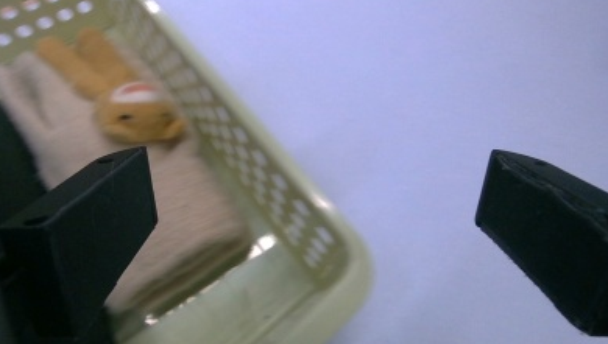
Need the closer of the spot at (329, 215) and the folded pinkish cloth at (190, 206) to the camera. The spot at (329, 215), by the look of it.
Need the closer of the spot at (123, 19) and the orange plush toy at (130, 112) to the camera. The orange plush toy at (130, 112), by the look of it.
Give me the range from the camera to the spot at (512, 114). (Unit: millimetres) Roughly 260 millimetres.
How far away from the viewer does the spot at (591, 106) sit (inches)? Roughly 10.5 inches from the viewpoint.
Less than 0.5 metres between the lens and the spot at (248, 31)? yes
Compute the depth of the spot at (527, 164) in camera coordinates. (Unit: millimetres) I'd estimate 81 millimetres.
